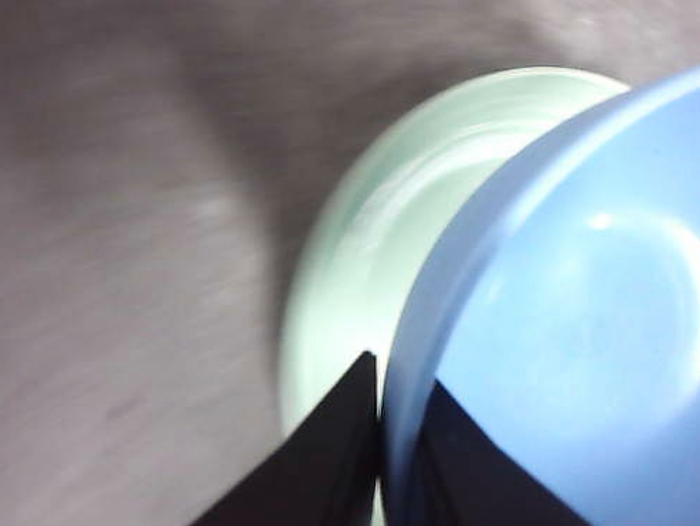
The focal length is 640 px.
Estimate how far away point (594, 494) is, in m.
0.167
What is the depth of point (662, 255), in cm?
16.7
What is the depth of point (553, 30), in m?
0.267
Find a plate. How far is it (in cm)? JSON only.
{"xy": [380, 227], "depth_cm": 23.1}
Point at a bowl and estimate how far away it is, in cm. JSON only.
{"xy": [634, 329], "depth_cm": 17.1}
